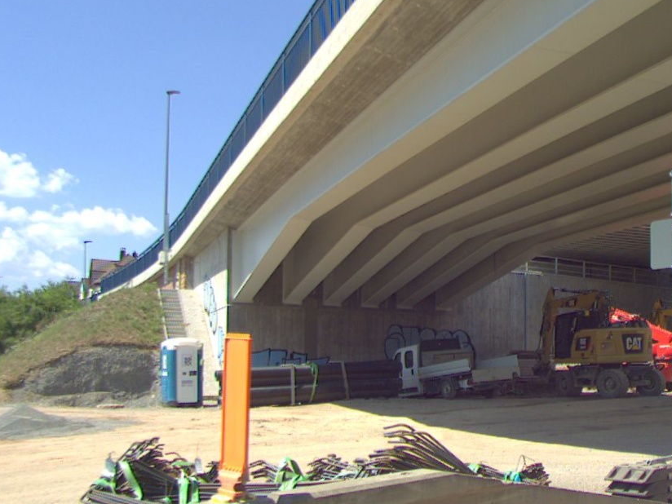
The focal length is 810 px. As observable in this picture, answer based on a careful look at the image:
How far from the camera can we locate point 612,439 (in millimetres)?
13657

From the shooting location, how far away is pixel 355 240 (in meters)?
31.5

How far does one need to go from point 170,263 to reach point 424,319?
1455cm

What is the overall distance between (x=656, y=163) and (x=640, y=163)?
0.33 m

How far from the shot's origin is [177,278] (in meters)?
41.4

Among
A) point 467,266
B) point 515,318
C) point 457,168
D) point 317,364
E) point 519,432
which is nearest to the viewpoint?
point 519,432

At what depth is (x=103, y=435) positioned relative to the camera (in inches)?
710

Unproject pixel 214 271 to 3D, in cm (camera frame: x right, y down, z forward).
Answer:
(-491, 80, 3467)

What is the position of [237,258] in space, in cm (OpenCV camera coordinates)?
(-370, 27, 3235)

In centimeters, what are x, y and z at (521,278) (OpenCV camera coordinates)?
(935, 124, 4007)

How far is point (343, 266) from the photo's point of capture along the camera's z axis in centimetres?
3289

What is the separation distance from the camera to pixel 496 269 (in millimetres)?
31776

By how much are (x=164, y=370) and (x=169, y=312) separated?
7880mm

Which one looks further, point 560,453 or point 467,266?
point 467,266

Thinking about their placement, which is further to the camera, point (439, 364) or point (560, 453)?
point (439, 364)

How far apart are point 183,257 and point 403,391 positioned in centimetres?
1461

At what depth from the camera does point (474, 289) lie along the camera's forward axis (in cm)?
3499

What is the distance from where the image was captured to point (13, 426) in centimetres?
1922

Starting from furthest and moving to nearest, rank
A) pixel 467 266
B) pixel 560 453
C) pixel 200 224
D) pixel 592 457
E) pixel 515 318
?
pixel 515 318, pixel 200 224, pixel 467 266, pixel 560 453, pixel 592 457

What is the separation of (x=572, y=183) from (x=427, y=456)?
10.5 m

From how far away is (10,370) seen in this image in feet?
107

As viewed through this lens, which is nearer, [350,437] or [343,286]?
[350,437]

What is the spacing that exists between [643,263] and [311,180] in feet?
107
